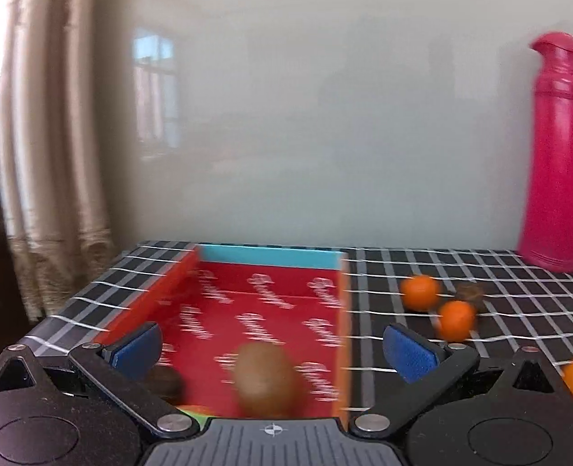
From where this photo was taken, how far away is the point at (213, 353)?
0.285 m.
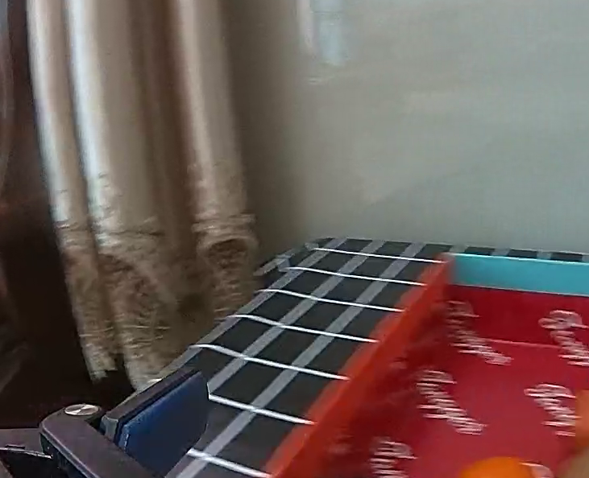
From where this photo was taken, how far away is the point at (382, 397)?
0.283 m.
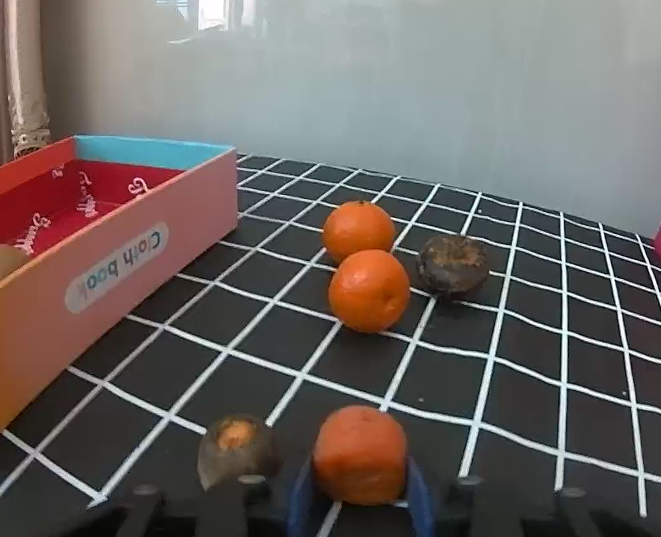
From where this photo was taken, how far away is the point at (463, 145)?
0.458 m.
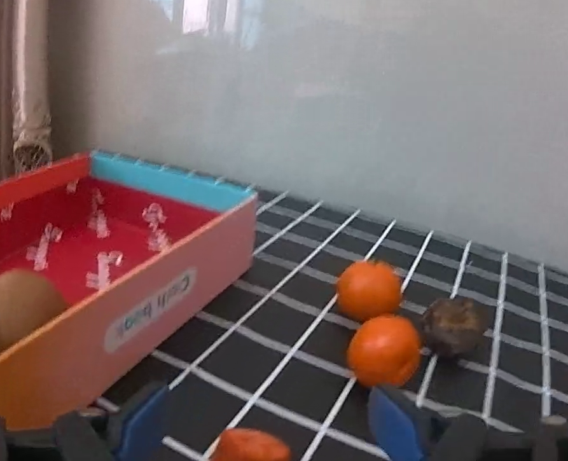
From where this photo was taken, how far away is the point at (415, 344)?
0.240 m.
